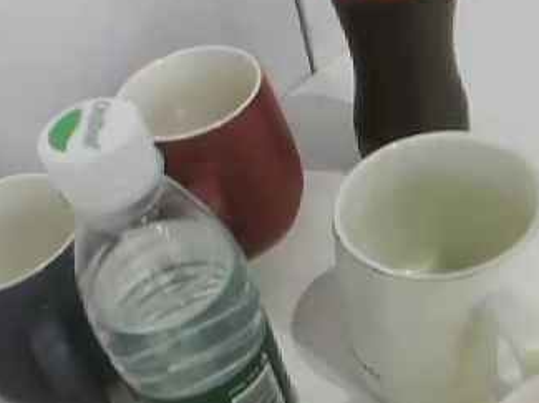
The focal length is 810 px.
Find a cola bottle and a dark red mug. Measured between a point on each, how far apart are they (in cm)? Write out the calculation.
Cola bottle: pixel (403, 42), depth ≈ 38.6 cm
Dark red mug: pixel (223, 140), depth ≈ 39.3 cm
Gap across the image ≈ 9.7 cm
Depth gap = 39.3 − 38.6 = 0.7 cm
Distance = √(gap across the image² + depth gap²) = √(9.7² + 0.7²) = 9.7 cm
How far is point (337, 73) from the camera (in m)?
0.54
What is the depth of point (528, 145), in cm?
45.1
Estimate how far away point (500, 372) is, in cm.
31.7
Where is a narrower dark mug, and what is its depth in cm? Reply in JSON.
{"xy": [7, 291], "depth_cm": 33.5}
